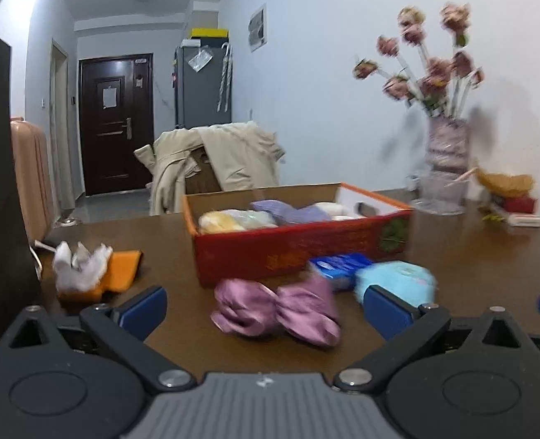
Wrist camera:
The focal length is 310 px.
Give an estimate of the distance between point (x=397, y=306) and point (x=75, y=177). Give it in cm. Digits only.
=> 476.7
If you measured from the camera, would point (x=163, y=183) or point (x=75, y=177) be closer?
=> point (x=163, y=183)
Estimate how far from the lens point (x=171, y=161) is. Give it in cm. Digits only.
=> 114.5
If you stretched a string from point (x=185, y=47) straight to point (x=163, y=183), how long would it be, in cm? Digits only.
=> 230.9
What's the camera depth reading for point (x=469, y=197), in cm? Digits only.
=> 83.2
